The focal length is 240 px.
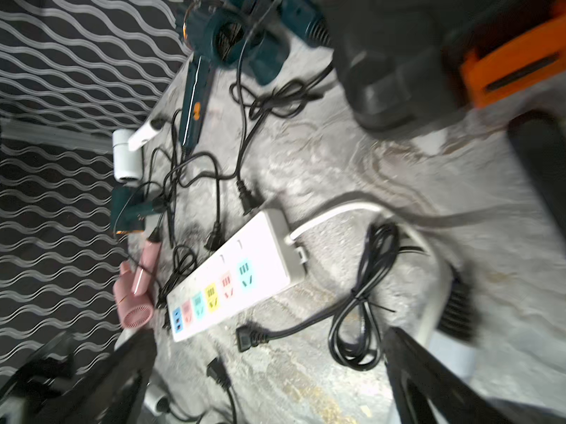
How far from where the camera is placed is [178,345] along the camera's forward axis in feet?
1.490

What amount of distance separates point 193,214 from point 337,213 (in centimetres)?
30.2

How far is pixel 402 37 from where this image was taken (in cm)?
11.4

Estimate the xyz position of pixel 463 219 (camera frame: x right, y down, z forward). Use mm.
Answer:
(118, 4, 163)

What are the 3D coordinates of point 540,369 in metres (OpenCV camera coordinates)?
(0.141, 0.081, 0.140)

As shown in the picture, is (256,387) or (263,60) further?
(256,387)

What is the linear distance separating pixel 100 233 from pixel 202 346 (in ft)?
1.868

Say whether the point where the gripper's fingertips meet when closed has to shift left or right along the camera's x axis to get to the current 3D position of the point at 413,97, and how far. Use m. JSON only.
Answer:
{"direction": "right", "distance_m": 0.068}

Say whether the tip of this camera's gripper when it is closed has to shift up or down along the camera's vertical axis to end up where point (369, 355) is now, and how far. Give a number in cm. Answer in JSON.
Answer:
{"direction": "down", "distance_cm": 6.3}

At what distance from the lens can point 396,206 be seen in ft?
0.629

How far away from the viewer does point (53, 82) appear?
0.519m

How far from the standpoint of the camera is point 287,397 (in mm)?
266

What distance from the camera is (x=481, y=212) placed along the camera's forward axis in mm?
157

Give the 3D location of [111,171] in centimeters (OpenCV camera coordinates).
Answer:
(-58.1, -12.9, 77.0)

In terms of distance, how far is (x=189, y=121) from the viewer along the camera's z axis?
38.6cm

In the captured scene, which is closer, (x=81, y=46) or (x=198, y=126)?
(x=198, y=126)

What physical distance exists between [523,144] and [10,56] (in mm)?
799

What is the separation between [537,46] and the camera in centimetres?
10.2

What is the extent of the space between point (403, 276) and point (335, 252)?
60 mm

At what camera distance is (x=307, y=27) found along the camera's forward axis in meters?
0.217

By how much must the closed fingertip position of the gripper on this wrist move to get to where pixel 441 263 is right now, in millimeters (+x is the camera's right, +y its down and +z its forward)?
(104, -19, 60)

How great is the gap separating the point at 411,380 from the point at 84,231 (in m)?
0.887

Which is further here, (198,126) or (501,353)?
(198,126)

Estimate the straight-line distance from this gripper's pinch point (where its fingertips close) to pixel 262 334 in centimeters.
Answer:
21.0

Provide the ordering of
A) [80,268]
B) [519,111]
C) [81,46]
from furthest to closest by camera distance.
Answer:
[80,268], [81,46], [519,111]

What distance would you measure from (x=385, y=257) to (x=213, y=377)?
307mm

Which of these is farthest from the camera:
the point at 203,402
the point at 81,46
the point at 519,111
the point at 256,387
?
the point at 81,46
